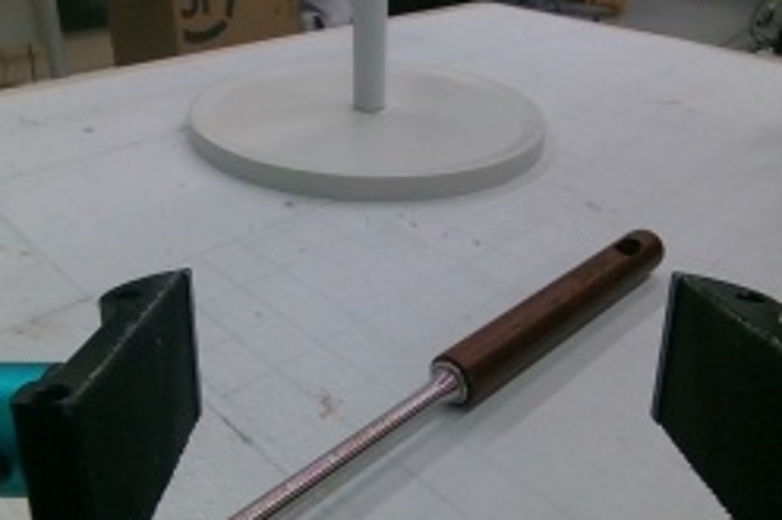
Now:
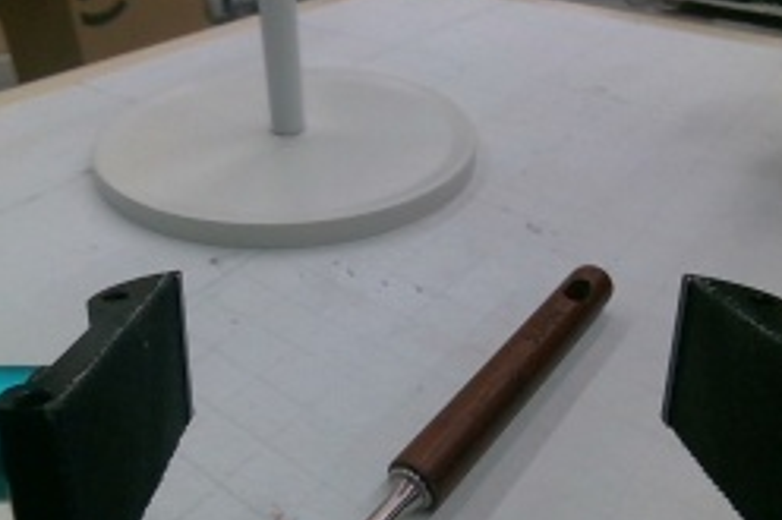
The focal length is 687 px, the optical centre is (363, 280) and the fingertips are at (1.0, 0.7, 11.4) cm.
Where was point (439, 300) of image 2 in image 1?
[495, 252]
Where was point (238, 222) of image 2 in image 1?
[316, 171]
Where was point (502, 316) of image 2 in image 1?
[552, 270]
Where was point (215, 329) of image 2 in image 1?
[285, 254]
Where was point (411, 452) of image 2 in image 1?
[454, 350]
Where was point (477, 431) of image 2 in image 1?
[518, 344]
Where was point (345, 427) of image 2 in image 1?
[394, 338]
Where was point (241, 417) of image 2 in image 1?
[300, 322]
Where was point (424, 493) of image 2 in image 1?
[461, 386]
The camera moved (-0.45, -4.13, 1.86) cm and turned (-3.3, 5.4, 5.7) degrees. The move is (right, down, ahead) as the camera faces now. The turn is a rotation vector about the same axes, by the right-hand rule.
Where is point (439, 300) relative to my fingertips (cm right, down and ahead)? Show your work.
Match in image 1: (495, 252)
Lens distortion: small
Corrected for the turn = (495, 252) rotated by (3.3, -5.4, -5.7) degrees = (424, 203)
Disparity in y = 203 - 300 = -97 px
Pixels from centre = 203 - 280 = -77 px
Depth = (focal length · move down - pixels from centre · move ahead) / disparity = (687 · (-4.13) - (-77) · 1.86) / (-97) = (-2837.31 - (-143.22)) / (-97) = -2694.09 / (-97) = 27.8 cm
Right of the camera = (x - centre x) · depth / focal length = (439 - 363) · 27.8 / 687 = 3.1 cm
Down from the camera = (y - centre y) · depth / focal length = (300 - 280) · 27.8 / 687 = 0.8 cm
From the fingertips = (right, down, depth) - fingertips = (3.1, 0.8, 27.8) - (1.0, 0.7, 11.4) = (2.1, 0.1, 16.4) cm
Between the fingers? no
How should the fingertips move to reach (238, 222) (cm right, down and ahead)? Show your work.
Match in image 1: (316, 171)
Lens distortion: small
Corrected for the turn = (316, 171) rotated by (3.3, -5.4, -5.7) degrees = (237, 137)
Disparity in y = 137 - 222 = -85 px
Pixels from centre = 137 - 280 = -143 px
Depth = (focal length · move down - pixels from centre · move ahead) / disparity = (687 · (-4.13) - (-143) · 1.86) / (-85) = (-2837.31 - (-265.98)) / (-85) = -2571.33 / (-85) = 30.3 cm
Right of the camera = (x - centre x) · depth / focal length = (238 - 363) · 30.3 / 687 = -5.5 cm
Down from the camera = (y - centre y) · depth / focal length = (222 - 280) · 30.3 / 687 = -2.6 cm
From the fingertips = (right, down, depth) - fingertips = (-5.5, -2.6, 30.3) - (1.0, 0.7, 11.4) = (-6.5, -3.3, 18.9) cm
Between the fingers? no
